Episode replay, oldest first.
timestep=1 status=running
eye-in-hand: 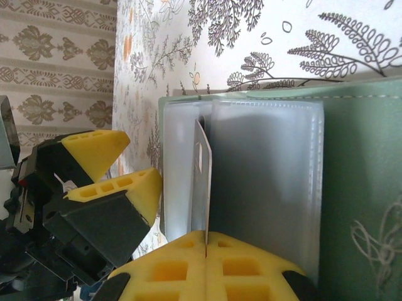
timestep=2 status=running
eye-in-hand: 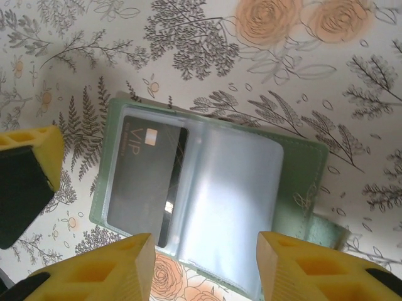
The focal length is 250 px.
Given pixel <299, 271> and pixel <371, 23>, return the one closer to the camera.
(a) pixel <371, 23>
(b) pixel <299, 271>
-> b
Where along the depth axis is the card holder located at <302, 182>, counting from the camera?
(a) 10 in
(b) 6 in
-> b
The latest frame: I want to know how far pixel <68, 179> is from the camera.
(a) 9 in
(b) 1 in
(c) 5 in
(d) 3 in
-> a
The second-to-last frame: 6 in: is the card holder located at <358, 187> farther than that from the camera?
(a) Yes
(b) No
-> b
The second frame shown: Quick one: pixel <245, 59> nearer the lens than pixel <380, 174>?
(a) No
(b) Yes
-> a
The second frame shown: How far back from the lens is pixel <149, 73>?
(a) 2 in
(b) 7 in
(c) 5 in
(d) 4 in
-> b
